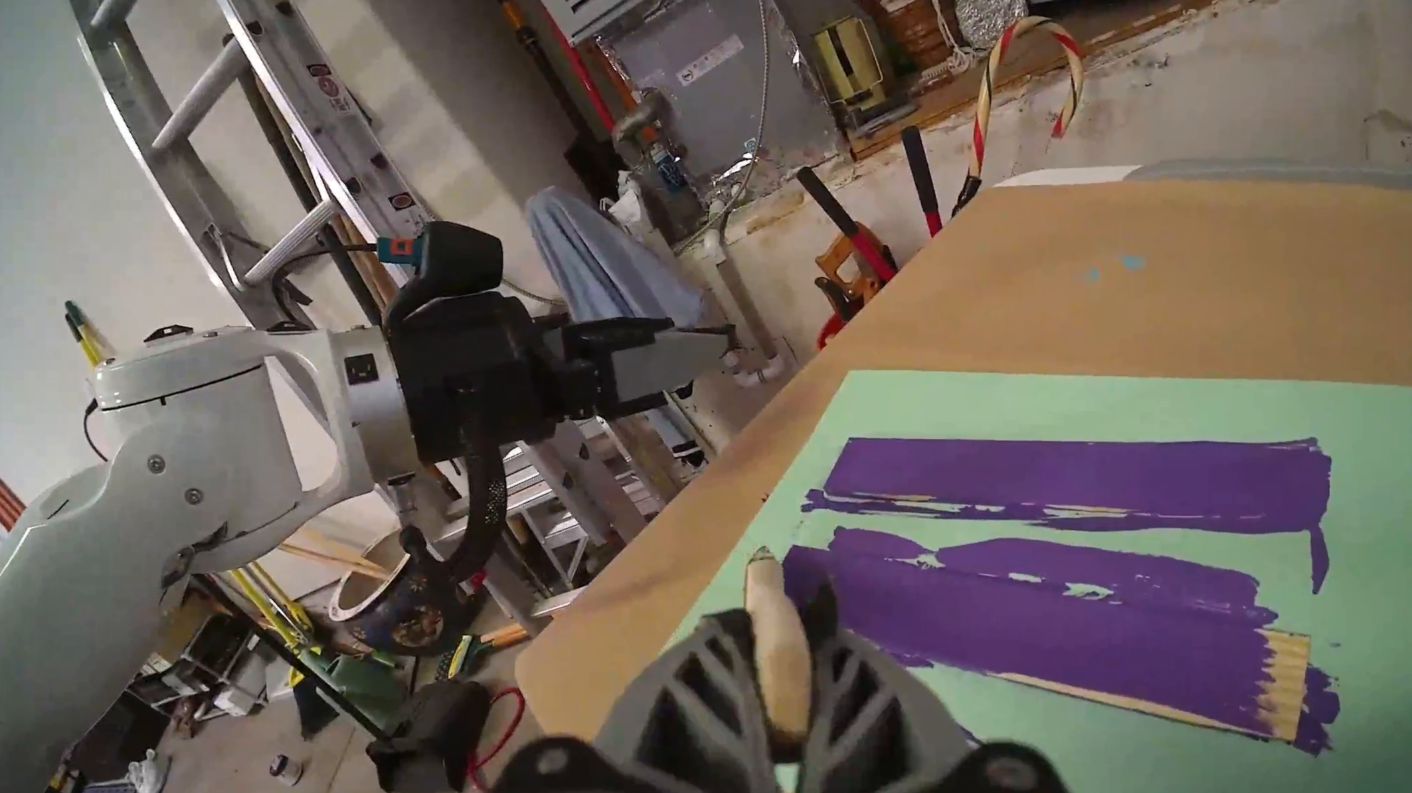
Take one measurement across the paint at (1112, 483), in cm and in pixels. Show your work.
Actual size ~ 20.5 cm
Edge pixels: (848, 442), (1323, 516)
Size in pixels = sqrt((1323 - 848)**2 + (516 - 442)**2) = 481 px
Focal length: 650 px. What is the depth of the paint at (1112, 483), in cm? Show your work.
Depth = focal length * actual size / size in pixels = 650 * 20.5 / 481 = 27.7 cm
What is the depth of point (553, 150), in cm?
150.6
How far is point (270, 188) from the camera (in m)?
1.208
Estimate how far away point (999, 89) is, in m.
1.189
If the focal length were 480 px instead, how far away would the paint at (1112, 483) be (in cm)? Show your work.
Depth = focal length * actual size / size in pixels = 480 * 20.5 / 481 = 20.5 cm
